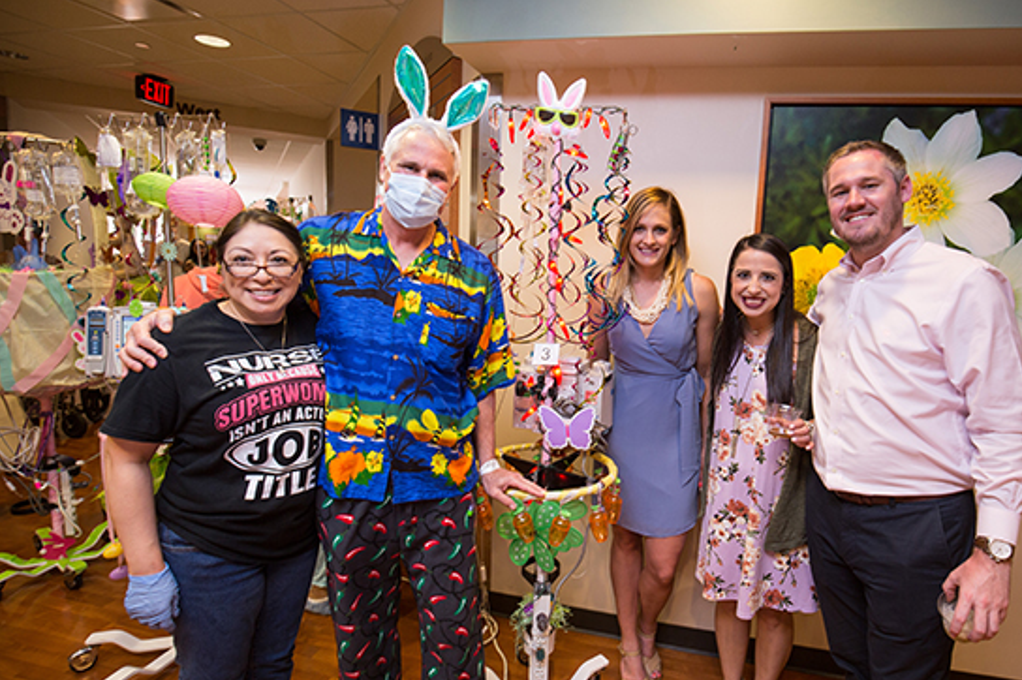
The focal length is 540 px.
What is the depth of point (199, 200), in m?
1.71
